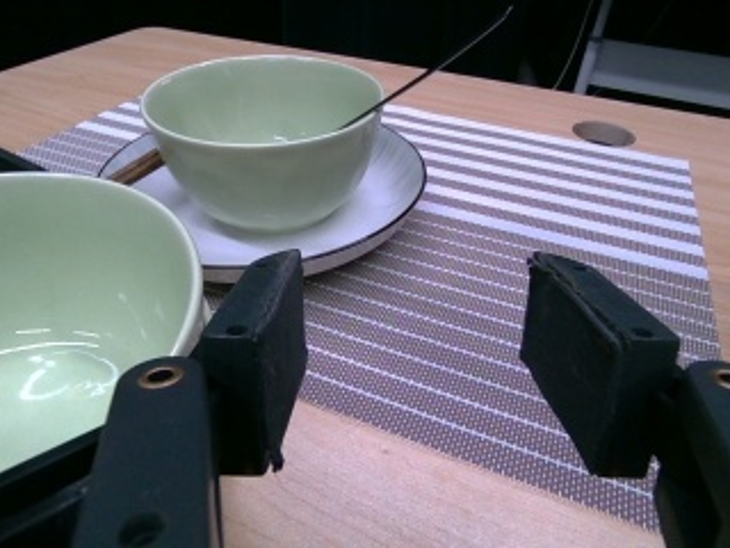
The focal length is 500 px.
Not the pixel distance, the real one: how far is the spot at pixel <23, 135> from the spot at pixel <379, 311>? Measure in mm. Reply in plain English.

Estimated: 325 millimeters.

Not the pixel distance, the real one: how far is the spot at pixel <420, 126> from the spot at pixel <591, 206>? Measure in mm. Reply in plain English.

Estimated: 152 millimeters.

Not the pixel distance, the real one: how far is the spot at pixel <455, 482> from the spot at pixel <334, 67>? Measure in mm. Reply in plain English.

Estimated: 231 millimeters.

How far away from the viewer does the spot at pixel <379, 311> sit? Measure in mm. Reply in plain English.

About 236 millimeters from the camera.

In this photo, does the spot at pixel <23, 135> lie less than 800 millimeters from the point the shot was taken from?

Yes

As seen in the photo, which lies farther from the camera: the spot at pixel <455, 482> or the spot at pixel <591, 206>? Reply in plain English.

My answer is the spot at pixel <591, 206>.

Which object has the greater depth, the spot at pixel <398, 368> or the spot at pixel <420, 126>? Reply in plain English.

It would be the spot at pixel <420, 126>.

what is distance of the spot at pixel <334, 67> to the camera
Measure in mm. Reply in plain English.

About 288 millimeters.

